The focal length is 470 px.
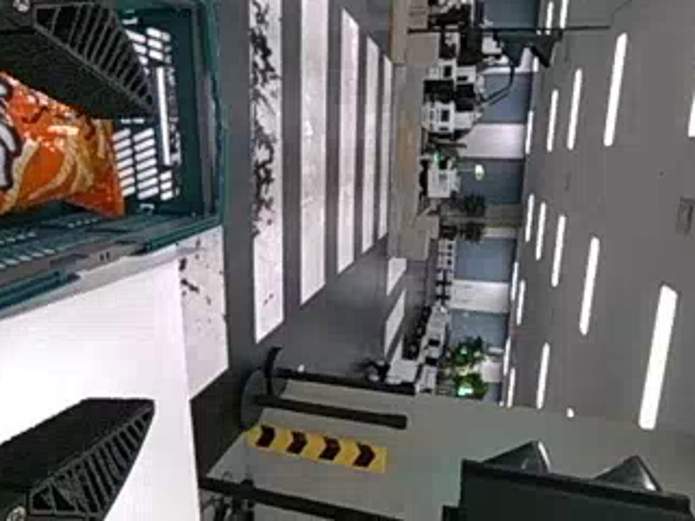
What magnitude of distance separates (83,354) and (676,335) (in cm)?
416.0

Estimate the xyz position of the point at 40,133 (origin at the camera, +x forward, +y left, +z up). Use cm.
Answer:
(34.5, 23.1, 9.6)

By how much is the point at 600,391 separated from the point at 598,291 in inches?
46.48

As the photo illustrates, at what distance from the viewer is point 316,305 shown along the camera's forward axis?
3.73 metres

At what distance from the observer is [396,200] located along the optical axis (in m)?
6.81

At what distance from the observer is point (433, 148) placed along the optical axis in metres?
9.53

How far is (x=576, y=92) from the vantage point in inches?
306.63

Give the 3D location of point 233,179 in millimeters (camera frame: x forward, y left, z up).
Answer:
(2295, 560, 400)

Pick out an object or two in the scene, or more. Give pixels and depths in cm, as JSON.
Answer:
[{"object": "orange snack bag", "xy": [46, 163], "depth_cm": 35.2}]

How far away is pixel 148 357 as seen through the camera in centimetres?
60.3

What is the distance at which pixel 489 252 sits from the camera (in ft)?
49.70

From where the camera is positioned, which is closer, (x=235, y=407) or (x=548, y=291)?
(x=235, y=407)

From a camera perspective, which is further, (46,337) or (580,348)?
(580,348)

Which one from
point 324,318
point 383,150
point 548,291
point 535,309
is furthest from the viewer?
point 535,309

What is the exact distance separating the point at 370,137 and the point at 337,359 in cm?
234.8

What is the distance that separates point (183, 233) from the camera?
390mm

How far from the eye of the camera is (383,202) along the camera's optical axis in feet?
19.95

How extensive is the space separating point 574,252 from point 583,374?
6.494 feet
